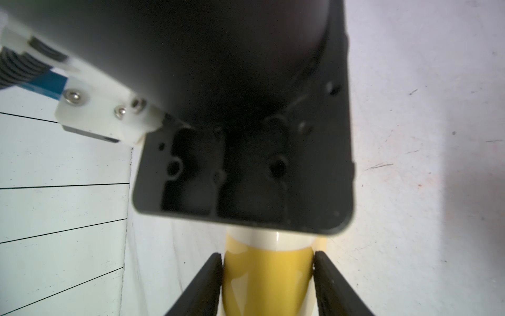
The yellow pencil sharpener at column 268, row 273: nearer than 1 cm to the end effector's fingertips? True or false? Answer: false
